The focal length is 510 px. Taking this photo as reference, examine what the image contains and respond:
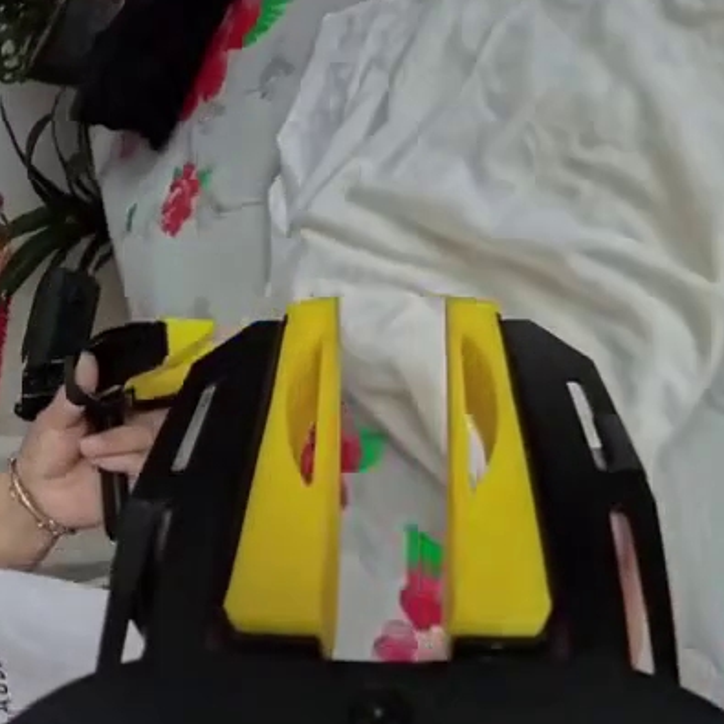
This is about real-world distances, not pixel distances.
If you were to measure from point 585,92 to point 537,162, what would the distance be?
0.040 metres

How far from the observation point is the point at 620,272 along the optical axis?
189 mm

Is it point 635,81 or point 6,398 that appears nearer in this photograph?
point 635,81

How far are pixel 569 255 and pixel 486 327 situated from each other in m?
0.122

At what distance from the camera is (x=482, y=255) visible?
23.2cm

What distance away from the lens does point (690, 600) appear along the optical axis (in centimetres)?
15.9

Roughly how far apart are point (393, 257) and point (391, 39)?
0.158 m

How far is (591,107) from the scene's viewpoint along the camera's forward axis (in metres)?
0.199

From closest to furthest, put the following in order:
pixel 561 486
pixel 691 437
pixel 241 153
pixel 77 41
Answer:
pixel 561 486 < pixel 691 437 < pixel 241 153 < pixel 77 41

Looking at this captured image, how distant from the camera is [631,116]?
0.610 ft

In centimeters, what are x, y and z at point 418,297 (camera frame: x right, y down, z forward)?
(2.8, -3.2, 25.5)

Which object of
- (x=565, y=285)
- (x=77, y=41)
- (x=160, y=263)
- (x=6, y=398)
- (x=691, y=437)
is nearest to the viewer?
(x=691, y=437)

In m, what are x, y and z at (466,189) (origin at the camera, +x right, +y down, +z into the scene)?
(0.052, -0.085, 0.242)

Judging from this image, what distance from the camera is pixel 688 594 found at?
160 mm

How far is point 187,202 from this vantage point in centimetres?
47.6

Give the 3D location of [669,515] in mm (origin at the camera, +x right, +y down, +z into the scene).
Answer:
(114, 59, 169)

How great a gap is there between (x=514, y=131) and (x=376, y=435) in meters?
0.171

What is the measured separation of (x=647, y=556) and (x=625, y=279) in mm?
150

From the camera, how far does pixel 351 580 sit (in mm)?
283

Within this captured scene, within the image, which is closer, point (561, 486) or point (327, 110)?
point (561, 486)

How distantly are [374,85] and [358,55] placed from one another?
36 millimetres

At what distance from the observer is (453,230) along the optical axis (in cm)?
24.4

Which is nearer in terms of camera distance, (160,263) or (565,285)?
(565,285)
